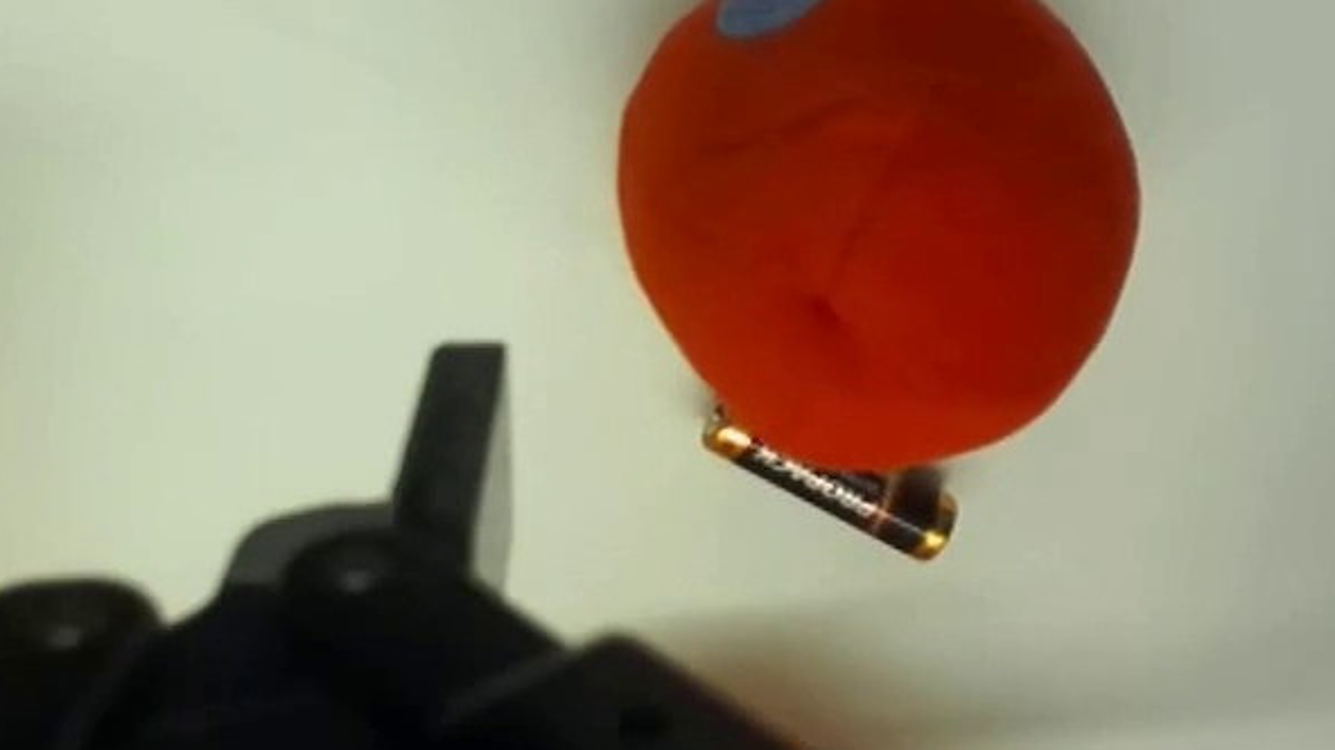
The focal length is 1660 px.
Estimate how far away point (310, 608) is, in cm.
11.0
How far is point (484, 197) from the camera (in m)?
0.31
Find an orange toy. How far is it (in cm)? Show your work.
Position in the image: (875, 150)
Edges: (673, 337), (1093, 67)
Apparent size = sqrt((1093 - 673)^2 + (337 - 67)^2) = 499 px
Real size ≈ 7.3 cm
Distance from the camera = focal length * real size / apparent size = 1660 * 7.3 / 499 = 24.3 cm
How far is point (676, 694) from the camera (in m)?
0.09
